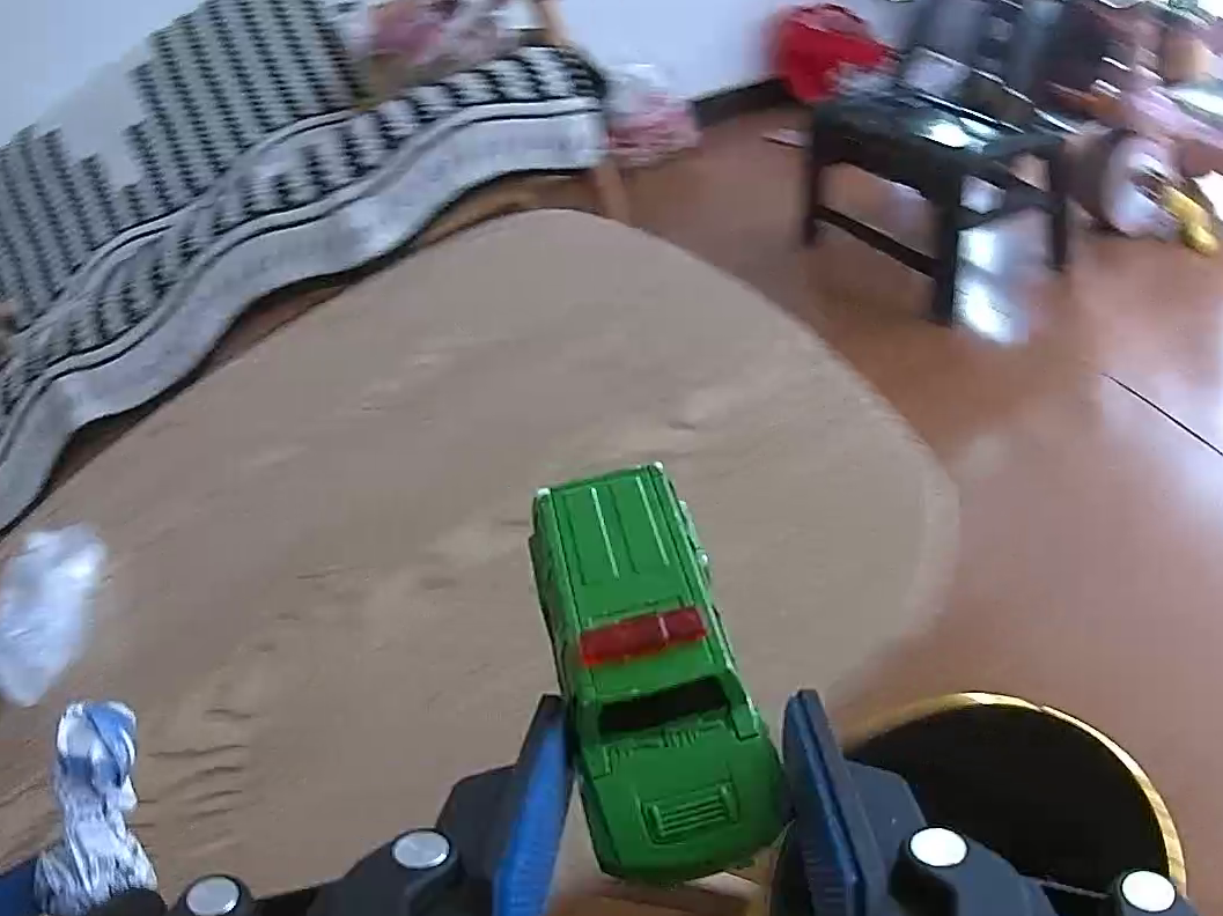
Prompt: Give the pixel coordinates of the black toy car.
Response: I can't answer that: there isn't a black toy car in the photo.

Prompt: Where in the image can you see a green toy car?
Response: (643, 665)

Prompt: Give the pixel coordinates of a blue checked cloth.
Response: I don't see the blue checked cloth anywhere in the frame.

Prompt: Where in the image do you see the gold-rimmed bin, and how far from the camera (in inches)?
Response: (1048, 746), 15.5 inches

